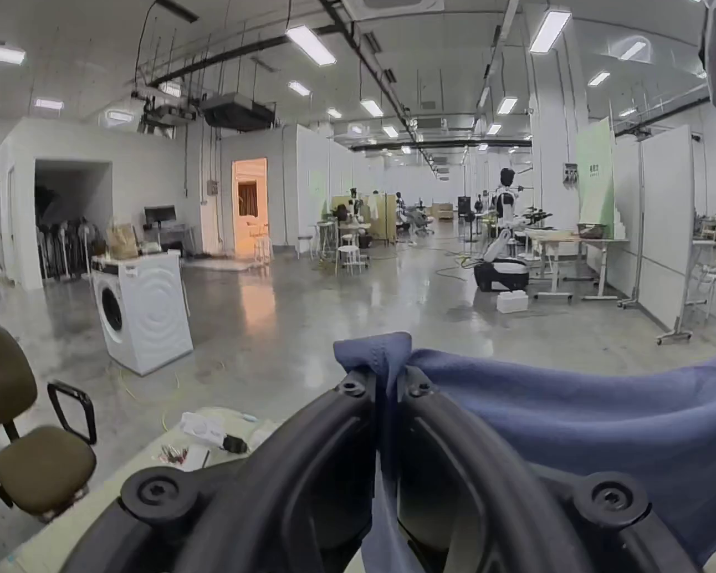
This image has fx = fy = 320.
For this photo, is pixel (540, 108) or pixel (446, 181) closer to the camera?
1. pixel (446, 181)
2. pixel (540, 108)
2
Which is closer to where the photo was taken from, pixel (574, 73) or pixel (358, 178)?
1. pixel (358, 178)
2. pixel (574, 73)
2
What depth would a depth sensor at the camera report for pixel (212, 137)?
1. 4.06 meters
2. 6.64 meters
2
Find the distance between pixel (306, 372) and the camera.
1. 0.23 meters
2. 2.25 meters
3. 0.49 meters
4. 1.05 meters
2
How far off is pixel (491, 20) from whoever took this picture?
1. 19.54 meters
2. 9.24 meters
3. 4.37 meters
3
